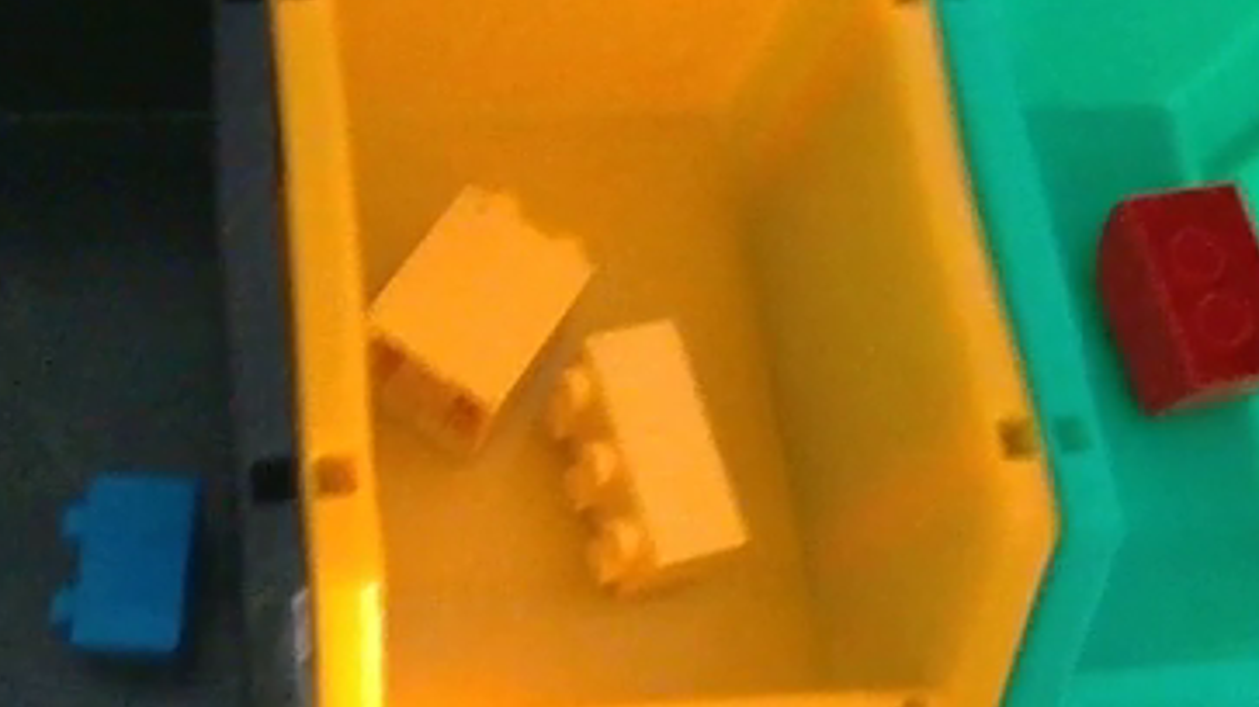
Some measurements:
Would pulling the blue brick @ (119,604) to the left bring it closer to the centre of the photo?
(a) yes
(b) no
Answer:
b
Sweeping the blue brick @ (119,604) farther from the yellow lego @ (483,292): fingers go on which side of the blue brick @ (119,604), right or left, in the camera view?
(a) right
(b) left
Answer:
a
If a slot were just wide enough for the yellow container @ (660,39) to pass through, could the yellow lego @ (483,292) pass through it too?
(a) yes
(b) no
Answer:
a
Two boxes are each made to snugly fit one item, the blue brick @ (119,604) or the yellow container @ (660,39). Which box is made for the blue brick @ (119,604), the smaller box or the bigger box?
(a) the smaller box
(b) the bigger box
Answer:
a
